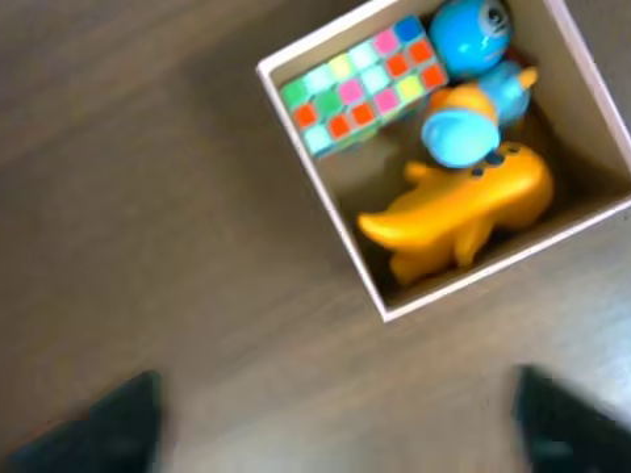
Input: The orange toy located at 460,209 is how far from the camera? [centimeters]
Output: The depth is 30.2cm.
Input: Checking: how far is the spot at pixel 38,344 from my camera right now? [centimeters]
Output: Somewhere near 42.3cm.
Input: How far does the cube located at 362,86 lie from the point of view of this shot? [centimeters]
Output: Somewhere near 31.4cm.
Input: Find the real distance, not the image one, between the orange toy located at 460,209 and the cube located at 362,86. [centimeters]
Output: About 11.6cm.
Input: What's the camera depth reading for the container located at 519,252? [centimeters]
Output: Its depth is about 26.1cm.
